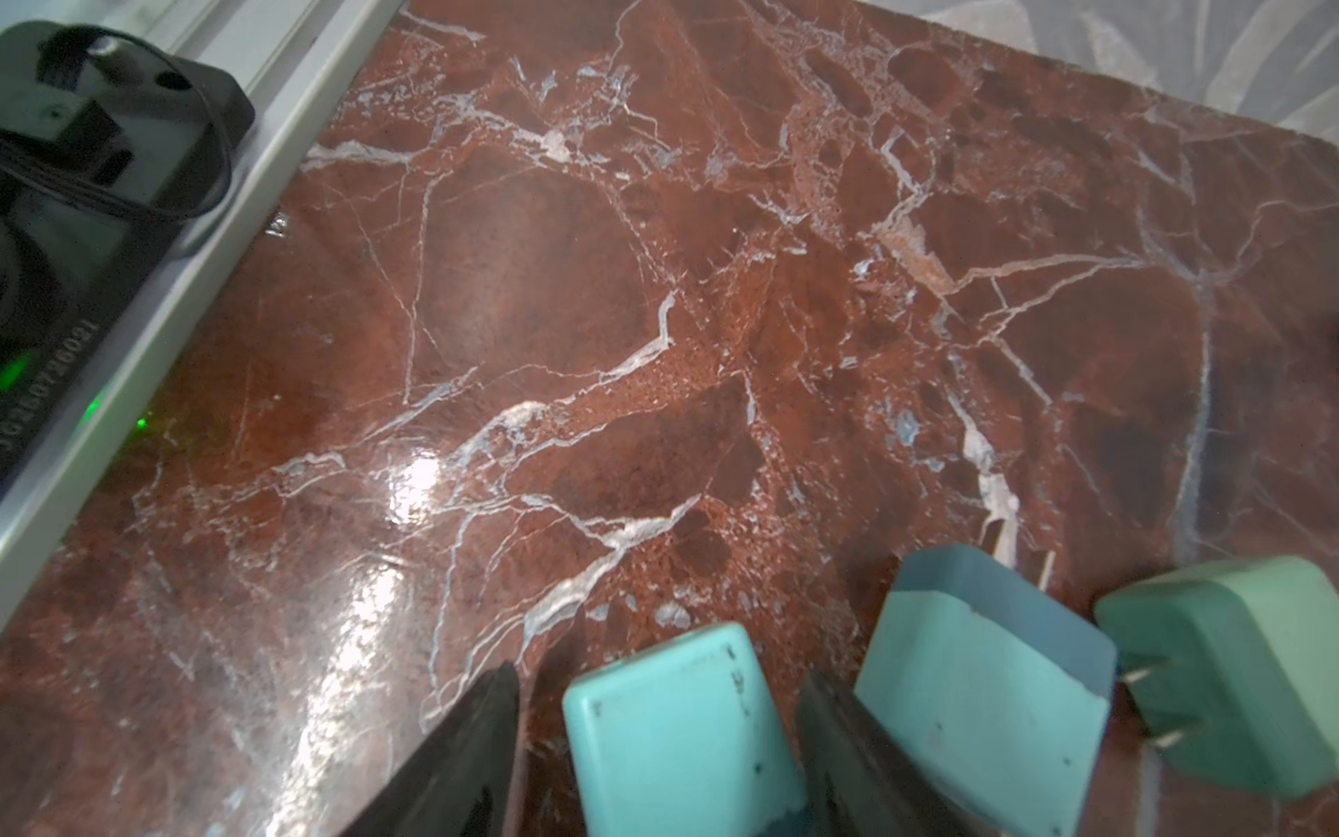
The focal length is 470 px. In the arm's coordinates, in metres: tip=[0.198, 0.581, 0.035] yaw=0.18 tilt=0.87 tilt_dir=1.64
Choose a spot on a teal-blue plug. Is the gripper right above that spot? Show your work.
Teal-blue plug: at (683, 745)
Where the gripper would land: (656, 690)
Offset right in the image ~ 0.005 m
Offset up in the image ~ -0.008 m
Image right, in the arm's axes = (cos(yaw), sin(yaw)) = (cos(0.18), sin(0.18)) = (0.984, 0.179)
Image up, in the arm's axes = (-sin(yaw), cos(yaw)) = (-0.179, 0.984)
Move = offset right * image right + offset up * image up = 0.005 * (0.984, 0.179) + (-0.008) * (-0.179, 0.984) = (0.006, -0.007) m
Target = tip + move = (0.198, 0.581) + (0.006, -0.007) = (0.204, 0.574) m
Distance to move = sqrt(0.006**2 + (-0.007)**2) = 0.009 m
Lined up (within 0.02 m)? 0.009 < 0.02, so yes
